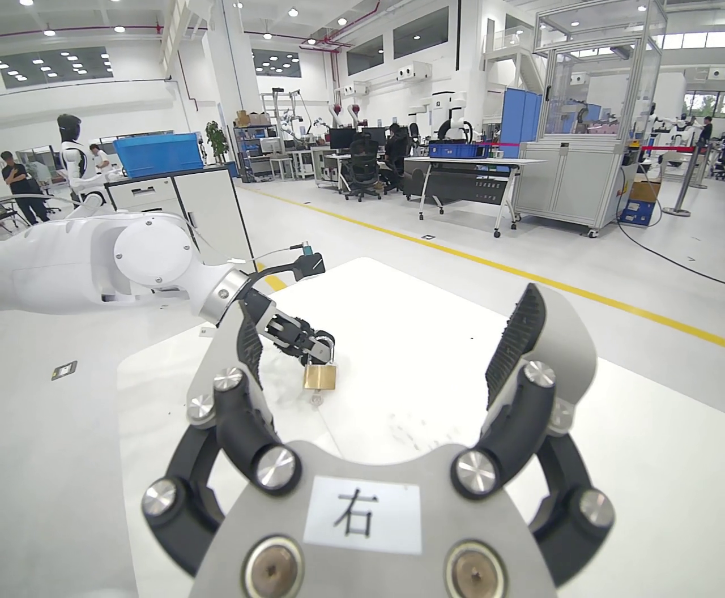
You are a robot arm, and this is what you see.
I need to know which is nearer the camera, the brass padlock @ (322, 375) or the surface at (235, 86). the brass padlock @ (322, 375)
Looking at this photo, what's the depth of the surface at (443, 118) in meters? around 3.71 m
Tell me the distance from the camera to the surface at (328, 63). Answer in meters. around 6.15 m
